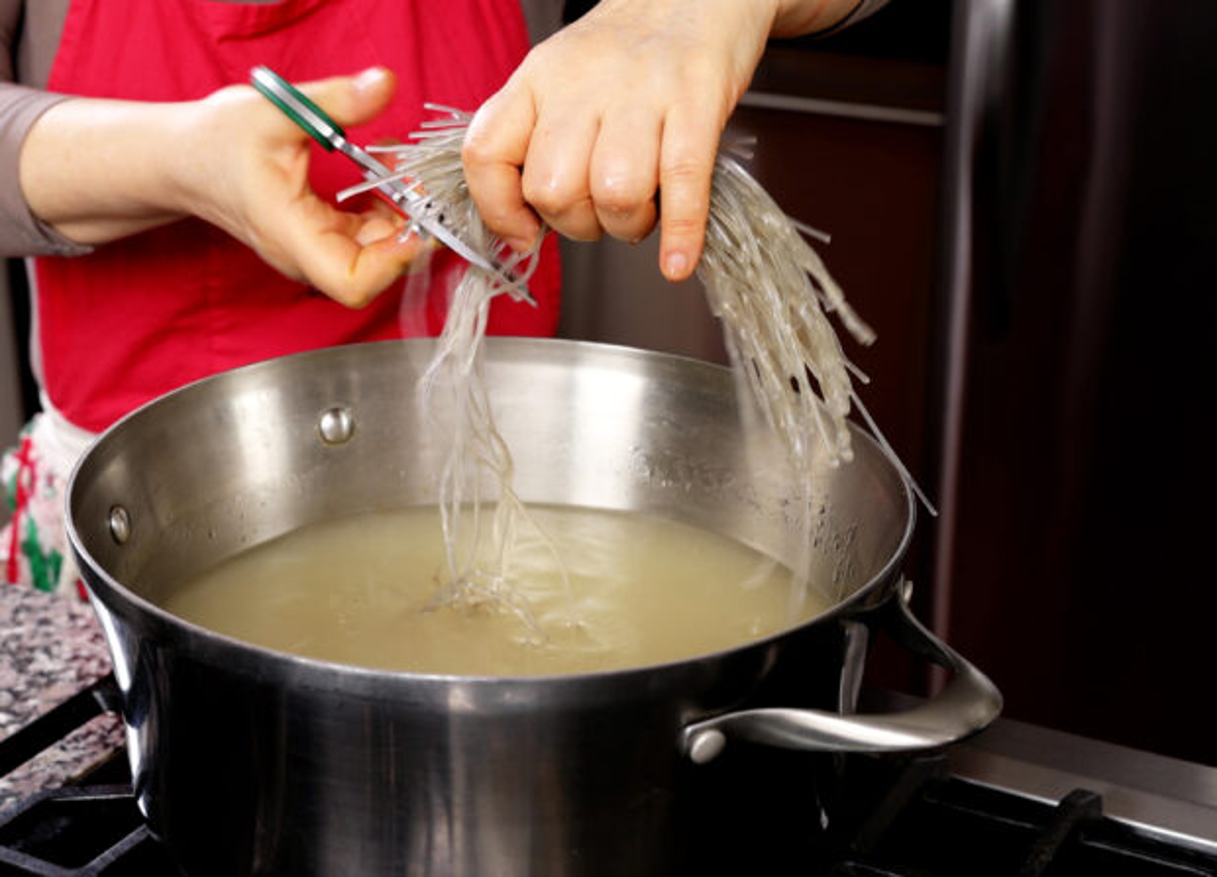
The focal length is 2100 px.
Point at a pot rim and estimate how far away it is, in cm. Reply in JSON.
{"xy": [377, 679], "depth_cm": 63.4}
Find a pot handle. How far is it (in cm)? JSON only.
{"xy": [874, 728], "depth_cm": 66.0}
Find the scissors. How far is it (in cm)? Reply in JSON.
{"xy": [373, 171], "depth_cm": 83.9}
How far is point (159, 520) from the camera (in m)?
0.845
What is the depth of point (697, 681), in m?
0.646
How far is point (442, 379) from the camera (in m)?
0.899
